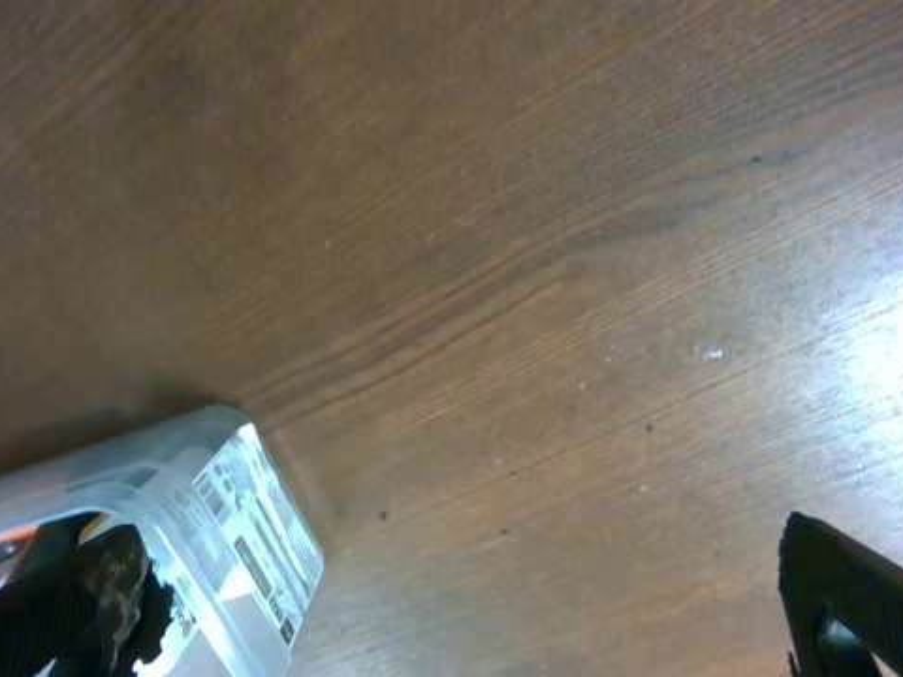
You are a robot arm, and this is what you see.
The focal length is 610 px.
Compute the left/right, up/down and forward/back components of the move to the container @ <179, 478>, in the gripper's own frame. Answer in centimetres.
It's 10.3 cm left, 7.9 cm down and 12.2 cm forward in the gripper's frame.
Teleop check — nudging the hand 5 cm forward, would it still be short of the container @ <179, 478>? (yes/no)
yes
